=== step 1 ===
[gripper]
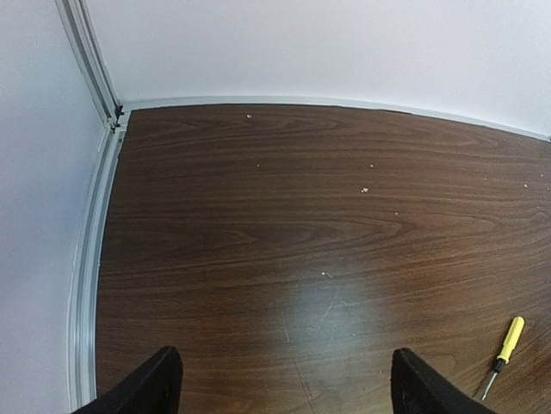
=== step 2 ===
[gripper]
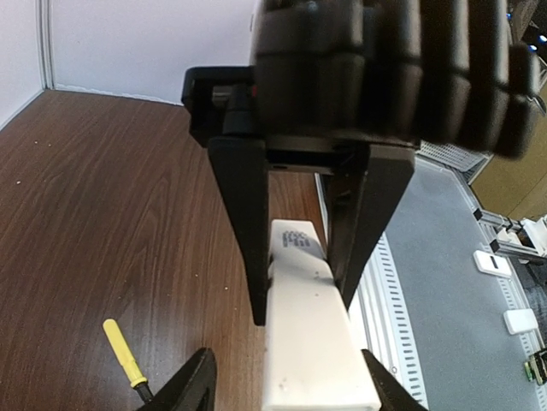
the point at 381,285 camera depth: 43.5 cm.
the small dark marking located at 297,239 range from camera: 16.1 cm.
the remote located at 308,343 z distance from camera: 7.8 cm.
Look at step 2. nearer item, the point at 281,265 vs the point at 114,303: The point at 281,265.
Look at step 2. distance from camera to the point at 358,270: 11.1 cm.
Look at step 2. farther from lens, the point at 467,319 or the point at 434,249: The point at 434,249.
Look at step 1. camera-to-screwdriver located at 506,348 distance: 30.1 cm.
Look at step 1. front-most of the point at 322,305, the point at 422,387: The point at 422,387.
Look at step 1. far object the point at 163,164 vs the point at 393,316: The point at 163,164.
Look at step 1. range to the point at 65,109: 30.8 cm.
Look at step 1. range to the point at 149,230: 33.6 cm.
